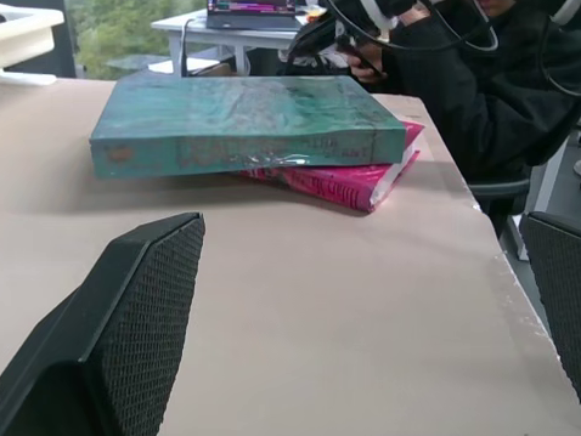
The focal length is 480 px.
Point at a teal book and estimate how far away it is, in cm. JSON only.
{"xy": [164, 124], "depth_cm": 37.8}
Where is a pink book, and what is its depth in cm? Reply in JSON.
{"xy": [356, 187], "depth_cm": 36.5}
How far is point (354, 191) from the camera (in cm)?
36.7
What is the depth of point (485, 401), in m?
0.213
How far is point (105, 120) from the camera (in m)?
0.378
